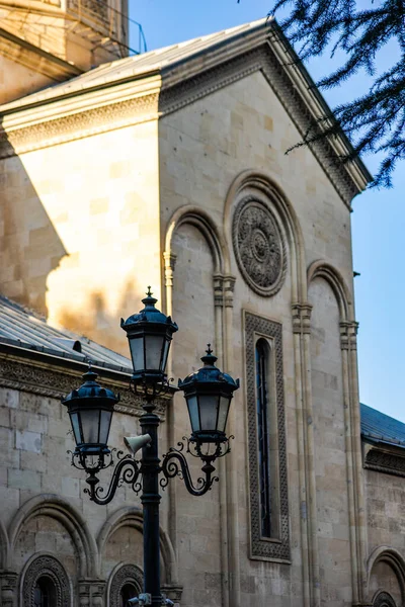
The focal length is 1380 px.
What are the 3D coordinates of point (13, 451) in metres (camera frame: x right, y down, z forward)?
(-2.35, 1.85, 17.17)

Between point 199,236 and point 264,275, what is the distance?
1.82 meters

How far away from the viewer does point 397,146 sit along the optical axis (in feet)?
31.4

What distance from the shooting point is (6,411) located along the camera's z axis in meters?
17.2

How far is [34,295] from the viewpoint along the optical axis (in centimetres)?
2184

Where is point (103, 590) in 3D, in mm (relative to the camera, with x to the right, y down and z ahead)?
(-1296, 3769, 18109)

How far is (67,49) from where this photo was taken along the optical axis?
2617cm

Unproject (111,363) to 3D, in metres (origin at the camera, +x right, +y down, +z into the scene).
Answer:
(-1.27, 0.84, 19.30)

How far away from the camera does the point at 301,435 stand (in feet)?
77.2

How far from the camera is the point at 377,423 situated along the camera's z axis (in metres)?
27.6

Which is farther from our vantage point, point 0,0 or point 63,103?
point 0,0

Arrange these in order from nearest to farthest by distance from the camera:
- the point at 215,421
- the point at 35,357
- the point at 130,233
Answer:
the point at 215,421 → the point at 35,357 → the point at 130,233

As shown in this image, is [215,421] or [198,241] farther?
[198,241]

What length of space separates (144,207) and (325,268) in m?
5.26

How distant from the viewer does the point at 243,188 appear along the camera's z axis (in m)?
23.4

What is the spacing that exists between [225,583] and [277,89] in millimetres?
9043

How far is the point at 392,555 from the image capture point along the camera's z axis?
1018 inches

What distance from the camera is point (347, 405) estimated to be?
2530 centimetres

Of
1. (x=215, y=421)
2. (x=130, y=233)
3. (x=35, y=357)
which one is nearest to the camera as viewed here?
(x=215, y=421)

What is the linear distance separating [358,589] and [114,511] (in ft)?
23.5

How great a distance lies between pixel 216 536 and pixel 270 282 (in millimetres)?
4845

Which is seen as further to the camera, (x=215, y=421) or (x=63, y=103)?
(x=63, y=103)

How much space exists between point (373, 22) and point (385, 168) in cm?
101
